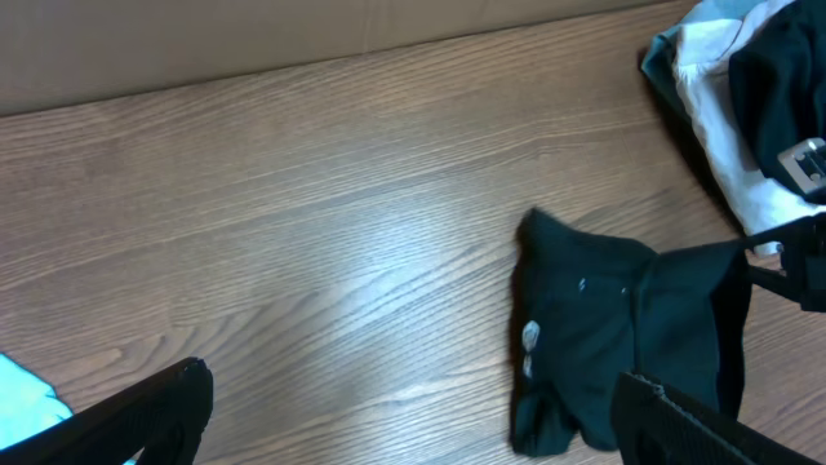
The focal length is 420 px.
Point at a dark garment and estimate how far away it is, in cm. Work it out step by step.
Location: (633, 309)
Edges: (533, 333), (740, 335)
Size in the image = sqrt((740 - 533)**2 + (335 - 333)**2) = 207 px
Actual size ~ 19.1 cm
Depth = focal length * actual size / size in the image = 420 * 19.1 / 207 = 38.8 cm
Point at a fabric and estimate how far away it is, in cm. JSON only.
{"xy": [767, 206], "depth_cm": 48.7}
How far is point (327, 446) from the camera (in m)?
0.402
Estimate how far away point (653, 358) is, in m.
0.397
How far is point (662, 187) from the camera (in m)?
0.526
